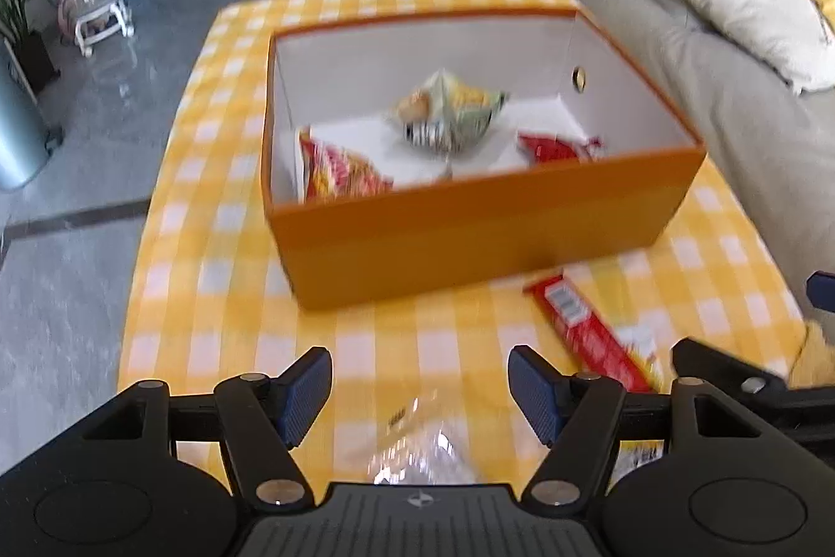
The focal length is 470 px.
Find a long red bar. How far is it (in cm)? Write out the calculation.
Position in the image: (587, 328)
Edge pixels: (571, 355), (607, 324)
Apparent span = sqrt((607 - 571)^2 + (355 - 324)^2) = 48 px
Physical span: about 3.1 cm
Distance from the camera = focal length * physical span / apparent span = 470 * 3.1 / 48 = 30.4 cm
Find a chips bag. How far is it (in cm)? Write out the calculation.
Position in the image: (449, 115)
Edge pixels: (404, 99), (487, 130)
Apparent span = sqrt((487 - 404)^2 + (130 - 99)^2) = 89 px
Physical span: about 7.5 cm
Distance from the camera = focal length * physical span / apparent span = 470 * 7.5 / 89 = 39.6 cm
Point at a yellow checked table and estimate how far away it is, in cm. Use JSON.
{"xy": [217, 278], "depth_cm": 34.0}
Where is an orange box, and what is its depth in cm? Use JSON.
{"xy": [481, 234], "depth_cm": 29.1}
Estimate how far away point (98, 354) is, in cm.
71.2
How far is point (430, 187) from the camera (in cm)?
24.8
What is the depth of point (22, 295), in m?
0.78
